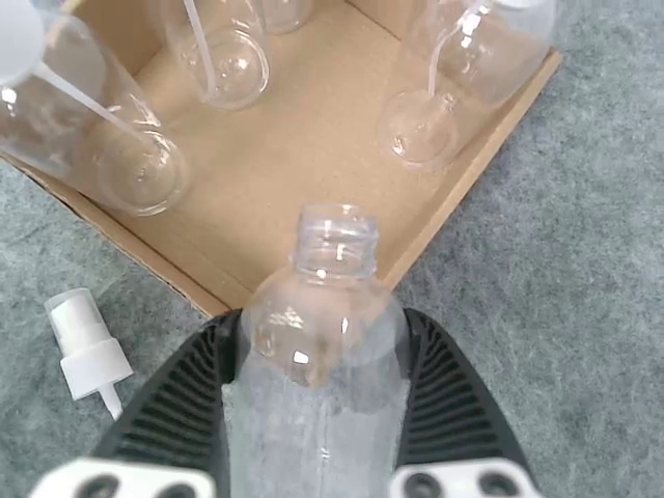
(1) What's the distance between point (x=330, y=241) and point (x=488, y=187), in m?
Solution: 0.131 m
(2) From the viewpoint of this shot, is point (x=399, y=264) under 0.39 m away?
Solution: yep
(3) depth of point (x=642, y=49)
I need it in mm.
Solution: 245 mm
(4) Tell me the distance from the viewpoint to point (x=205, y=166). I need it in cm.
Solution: 21.8 cm
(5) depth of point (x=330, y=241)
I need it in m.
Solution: 0.123 m
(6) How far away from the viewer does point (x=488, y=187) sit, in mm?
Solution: 227 mm
